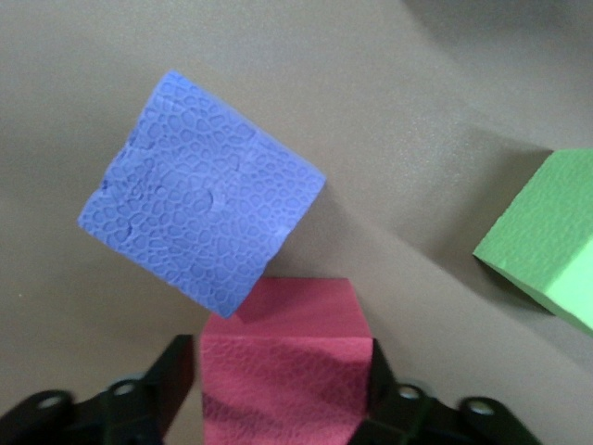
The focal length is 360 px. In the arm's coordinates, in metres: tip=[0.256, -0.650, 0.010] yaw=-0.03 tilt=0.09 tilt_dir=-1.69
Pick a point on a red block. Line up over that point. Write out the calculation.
Red block: pixel (283, 366)
Spot straight below the gripper: (276, 362)
Gap right in the image ≈ 0.005 m
Gap up in the image ≈ 0.021 m
Image right, in the arm's axes = (cos(yaw), sin(yaw)) = (cos(-0.03), sin(-0.03)) = (1.000, -0.030)
Image up, in the arm's axes = (-sin(yaw), cos(yaw)) = (0.030, 1.000)
Move = gap right × image right + gap up × image up = 0.005 × (1.000, -0.030) + 0.021 × (0.030, 1.000) = (0.006, 0.021) m
Target = tip + move = (0.256, -0.650) + (0.006, 0.021) = (0.262, -0.629) m
Distance to move = √(0.006² + 0.021²) = 0.022 m
Lined up to begin with (within 0.02 m)? 0.022 ≥ 0.02, so no
